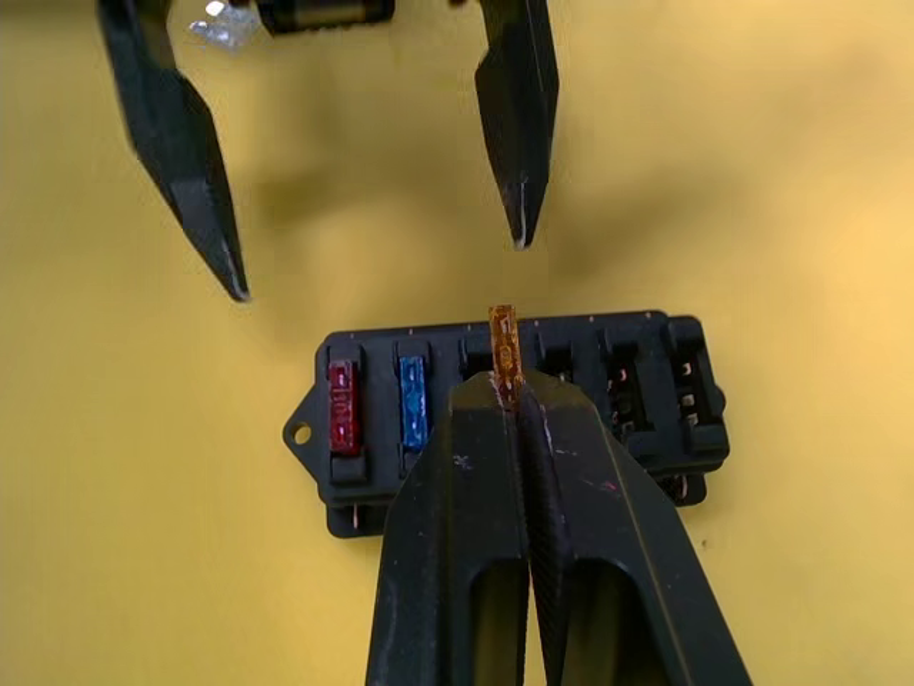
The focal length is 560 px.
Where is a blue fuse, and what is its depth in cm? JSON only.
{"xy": [414, 413], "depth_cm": 12.8}
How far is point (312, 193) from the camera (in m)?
0.17
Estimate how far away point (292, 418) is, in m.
0.14
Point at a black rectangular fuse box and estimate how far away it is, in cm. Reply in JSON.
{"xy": [639, 363], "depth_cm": 13.5}
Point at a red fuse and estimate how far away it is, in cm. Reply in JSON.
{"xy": [344, 382], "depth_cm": 12.8}
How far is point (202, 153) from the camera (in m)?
0.13
